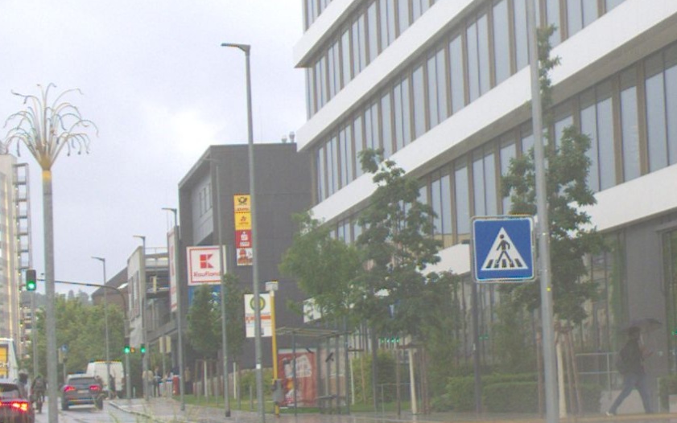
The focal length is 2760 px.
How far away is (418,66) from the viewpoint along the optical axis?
3438 centimetres

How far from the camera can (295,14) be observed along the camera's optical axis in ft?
113

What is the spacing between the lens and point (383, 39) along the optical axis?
3422 cm

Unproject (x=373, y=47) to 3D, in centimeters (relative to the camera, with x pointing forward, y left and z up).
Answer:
(3440, -44, 204)

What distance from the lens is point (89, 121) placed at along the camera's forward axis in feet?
58.7

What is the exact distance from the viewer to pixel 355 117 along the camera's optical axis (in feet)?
112

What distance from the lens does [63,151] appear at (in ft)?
58.3

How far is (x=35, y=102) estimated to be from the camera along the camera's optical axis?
1773 centimetres

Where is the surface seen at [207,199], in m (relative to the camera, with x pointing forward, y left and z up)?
(34.30, 1.63, 0.15)

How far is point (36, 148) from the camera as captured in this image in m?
17.8

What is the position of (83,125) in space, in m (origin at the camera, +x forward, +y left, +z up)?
(17.91, 1.65, 0.56)

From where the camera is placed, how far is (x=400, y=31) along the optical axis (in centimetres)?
3418
